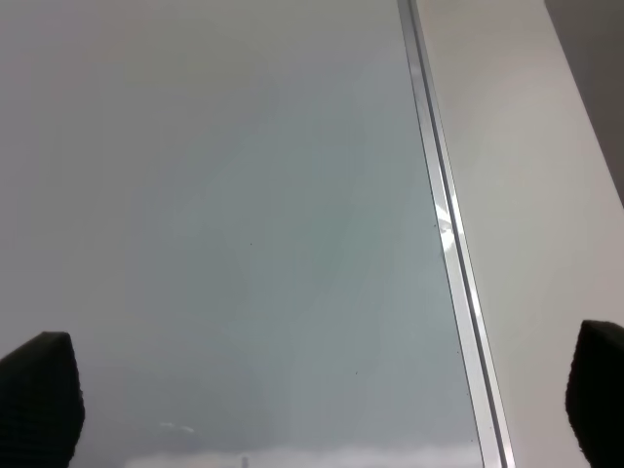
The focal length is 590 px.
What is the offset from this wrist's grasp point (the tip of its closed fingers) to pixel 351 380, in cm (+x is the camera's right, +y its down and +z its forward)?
(2.0, 5.5, 23.3)

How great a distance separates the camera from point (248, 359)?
1.170 ft

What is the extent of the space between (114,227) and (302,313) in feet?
0.48

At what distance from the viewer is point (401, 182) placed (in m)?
0.44

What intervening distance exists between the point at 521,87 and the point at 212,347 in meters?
0.35

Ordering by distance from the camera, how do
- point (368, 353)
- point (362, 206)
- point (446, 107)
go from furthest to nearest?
point (446, 107), point (362, 206), point (368, 353)

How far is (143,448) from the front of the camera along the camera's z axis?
1.076 ft

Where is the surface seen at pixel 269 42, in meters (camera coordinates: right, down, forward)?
(-0.036, -0.177, 0.534)

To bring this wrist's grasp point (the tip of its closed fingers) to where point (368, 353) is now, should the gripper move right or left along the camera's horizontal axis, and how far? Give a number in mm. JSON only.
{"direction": "right", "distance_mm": 31}

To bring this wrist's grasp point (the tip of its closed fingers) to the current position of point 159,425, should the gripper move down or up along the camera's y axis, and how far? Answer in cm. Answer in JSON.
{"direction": "down", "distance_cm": 7.5}

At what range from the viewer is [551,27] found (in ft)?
1.83

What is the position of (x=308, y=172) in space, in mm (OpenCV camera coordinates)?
(-1, -49, 441)

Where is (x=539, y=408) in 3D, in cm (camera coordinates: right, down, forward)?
(13.7, 10.2, 35.4)

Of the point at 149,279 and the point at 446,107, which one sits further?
the point at 446,107

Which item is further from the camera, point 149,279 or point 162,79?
point 162,79

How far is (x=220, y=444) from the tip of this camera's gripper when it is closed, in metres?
0.23

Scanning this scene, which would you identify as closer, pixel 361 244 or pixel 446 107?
pixel 361 244

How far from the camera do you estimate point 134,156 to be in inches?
17.65

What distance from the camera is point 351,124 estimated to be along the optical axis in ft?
1.54

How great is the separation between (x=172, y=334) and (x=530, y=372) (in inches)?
8.77

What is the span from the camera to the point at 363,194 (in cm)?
42.9

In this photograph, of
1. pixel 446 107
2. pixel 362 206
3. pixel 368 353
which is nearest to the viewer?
pixel 368 353

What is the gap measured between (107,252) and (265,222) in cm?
10.8

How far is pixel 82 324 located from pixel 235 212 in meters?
0.12

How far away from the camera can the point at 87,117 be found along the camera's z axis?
0.47 m

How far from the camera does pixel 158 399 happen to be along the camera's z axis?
34.2cm

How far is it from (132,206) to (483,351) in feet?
0.85
